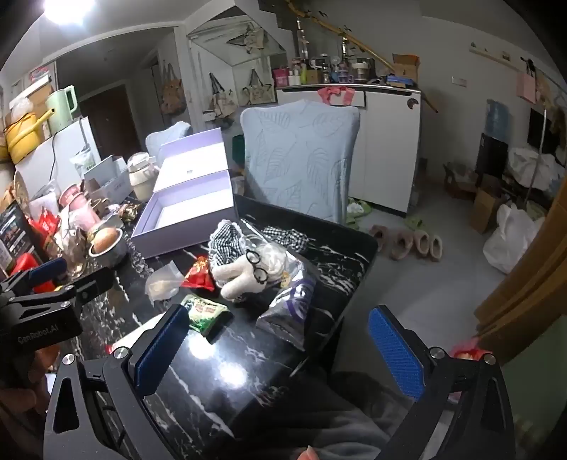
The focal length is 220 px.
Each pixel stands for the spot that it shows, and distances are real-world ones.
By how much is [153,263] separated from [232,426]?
13.13 inches

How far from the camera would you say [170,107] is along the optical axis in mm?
1870

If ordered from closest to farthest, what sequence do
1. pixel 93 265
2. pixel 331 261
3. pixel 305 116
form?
pixel 331 261 < pixel 93 265 < pixel 305 116

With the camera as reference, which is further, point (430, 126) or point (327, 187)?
point (430, 126)

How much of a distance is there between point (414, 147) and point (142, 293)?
5.378 ft

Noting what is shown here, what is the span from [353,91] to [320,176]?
41.84 inches

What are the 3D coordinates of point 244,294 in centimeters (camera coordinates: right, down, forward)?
(-4.9, 7.4, 29.7)

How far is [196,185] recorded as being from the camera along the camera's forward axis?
55.2cm

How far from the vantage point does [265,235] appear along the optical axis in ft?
1.137

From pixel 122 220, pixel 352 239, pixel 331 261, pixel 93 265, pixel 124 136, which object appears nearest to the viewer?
pixel 331 261

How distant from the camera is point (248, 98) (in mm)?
2167

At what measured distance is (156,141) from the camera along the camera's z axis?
852mm

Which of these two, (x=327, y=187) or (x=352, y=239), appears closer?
(x=352, y=239)

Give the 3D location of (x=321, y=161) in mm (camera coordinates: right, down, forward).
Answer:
(128, -242, 621)

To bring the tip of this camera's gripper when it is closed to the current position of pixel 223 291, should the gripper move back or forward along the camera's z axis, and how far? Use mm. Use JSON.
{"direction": "forward", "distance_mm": 121}

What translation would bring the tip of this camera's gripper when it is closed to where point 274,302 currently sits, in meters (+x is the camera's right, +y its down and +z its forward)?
(-0.006, 0.034, 0.117)

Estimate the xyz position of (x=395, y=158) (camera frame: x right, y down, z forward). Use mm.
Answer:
(841, -603, 1338)

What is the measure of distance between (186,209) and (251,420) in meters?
0.492

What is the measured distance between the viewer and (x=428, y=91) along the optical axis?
4.827 feet

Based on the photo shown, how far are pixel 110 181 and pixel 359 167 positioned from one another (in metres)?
1.632

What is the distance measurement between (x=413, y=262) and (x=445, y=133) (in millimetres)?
1667

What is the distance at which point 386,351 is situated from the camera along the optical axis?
0.083 m

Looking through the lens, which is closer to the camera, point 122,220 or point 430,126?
point 122,220

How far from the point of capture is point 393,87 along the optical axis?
1016 millimetres

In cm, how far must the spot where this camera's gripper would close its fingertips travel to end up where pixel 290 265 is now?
14.8

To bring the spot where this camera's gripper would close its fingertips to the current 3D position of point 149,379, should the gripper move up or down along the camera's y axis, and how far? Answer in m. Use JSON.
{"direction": "down", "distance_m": 0.017}

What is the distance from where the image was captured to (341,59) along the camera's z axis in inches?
51.27
